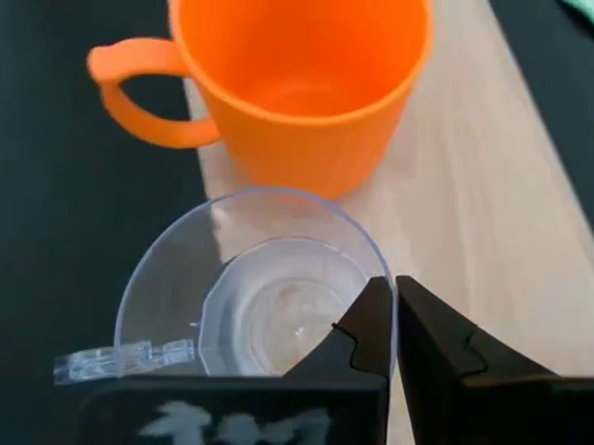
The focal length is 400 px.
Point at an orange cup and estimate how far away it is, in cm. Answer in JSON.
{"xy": [305, 130], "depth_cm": 12.8}
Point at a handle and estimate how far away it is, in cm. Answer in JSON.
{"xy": [136, 56], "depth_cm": 13.7}
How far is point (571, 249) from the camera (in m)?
0.229
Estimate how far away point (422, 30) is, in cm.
14.2
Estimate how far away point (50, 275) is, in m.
0.230
